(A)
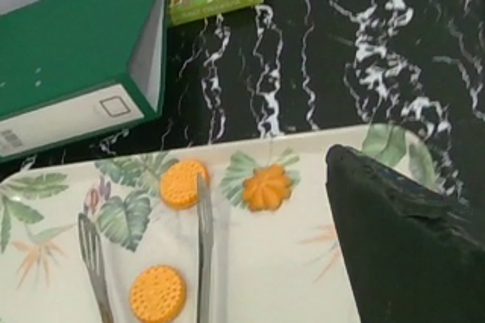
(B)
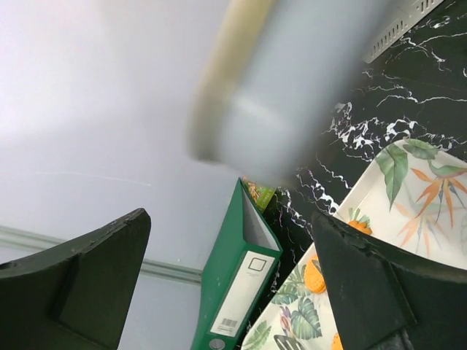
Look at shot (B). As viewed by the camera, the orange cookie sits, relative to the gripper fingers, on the right.
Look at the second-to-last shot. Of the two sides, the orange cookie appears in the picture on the left.
